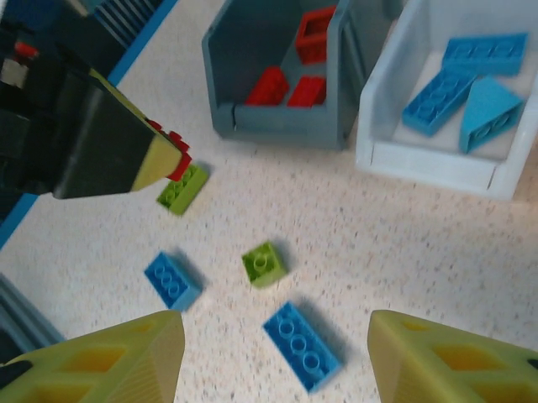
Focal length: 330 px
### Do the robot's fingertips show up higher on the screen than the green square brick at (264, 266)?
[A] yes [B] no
[B]

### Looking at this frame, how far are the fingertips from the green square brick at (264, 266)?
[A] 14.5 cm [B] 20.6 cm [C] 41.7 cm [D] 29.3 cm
[B]

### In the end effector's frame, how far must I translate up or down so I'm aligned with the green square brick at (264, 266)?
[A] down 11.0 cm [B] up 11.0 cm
[A]

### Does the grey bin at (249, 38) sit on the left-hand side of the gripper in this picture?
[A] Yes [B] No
[A]

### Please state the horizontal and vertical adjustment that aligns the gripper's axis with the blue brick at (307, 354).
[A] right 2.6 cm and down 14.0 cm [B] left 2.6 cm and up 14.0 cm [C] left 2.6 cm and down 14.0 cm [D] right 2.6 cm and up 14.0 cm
[A]

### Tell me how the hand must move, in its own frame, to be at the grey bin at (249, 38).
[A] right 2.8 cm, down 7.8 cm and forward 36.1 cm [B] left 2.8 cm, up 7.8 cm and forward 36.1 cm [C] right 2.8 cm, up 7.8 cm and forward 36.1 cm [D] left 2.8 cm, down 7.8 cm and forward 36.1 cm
[B]

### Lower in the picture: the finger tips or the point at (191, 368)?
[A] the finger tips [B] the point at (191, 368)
[B]

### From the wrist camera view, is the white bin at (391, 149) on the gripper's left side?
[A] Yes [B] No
[B]

